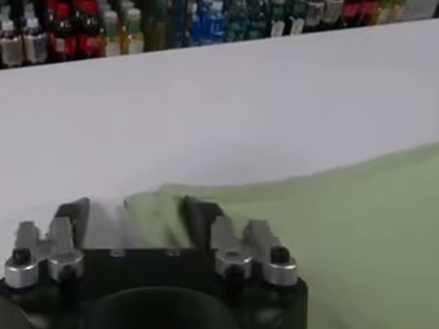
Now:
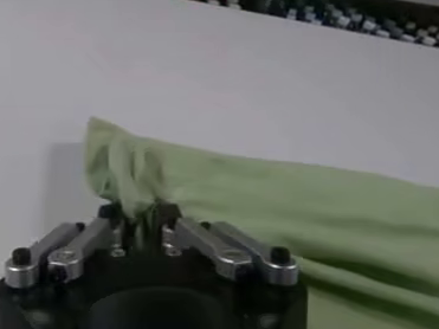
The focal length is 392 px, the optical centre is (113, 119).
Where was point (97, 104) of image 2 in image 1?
out of view
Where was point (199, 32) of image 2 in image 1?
[190, 116]
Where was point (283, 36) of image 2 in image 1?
[282, 74]
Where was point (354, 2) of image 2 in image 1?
out of view
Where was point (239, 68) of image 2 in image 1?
[289, 167]
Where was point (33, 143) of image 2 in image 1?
out of view
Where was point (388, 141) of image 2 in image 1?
out of view
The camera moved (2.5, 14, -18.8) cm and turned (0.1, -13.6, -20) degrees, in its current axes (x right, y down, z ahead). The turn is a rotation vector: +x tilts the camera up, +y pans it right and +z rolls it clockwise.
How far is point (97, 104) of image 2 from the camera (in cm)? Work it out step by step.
Match in image 1: out of view, so can't triangulate
Depth by eye: about 33.4 cm
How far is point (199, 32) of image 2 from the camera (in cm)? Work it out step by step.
Match in image 1: (190, 116)
Lens distortion: small
Without the rotation = (190, 116) rotated by (-0.1, 13.6, 20) degrees = (287, 162)
Disparity in y = 162 - 32 = 130 px
Pixels from centre = 162 - 119 = 43 px
Depth = (focal length * move down - pixels from centre * move ahead) / disparity = (392 * 14 - 43 * (-18.8)) / 130 = (5488 - (-808.4)) / 130 = 6296.4 / 130 = 48.4 cm
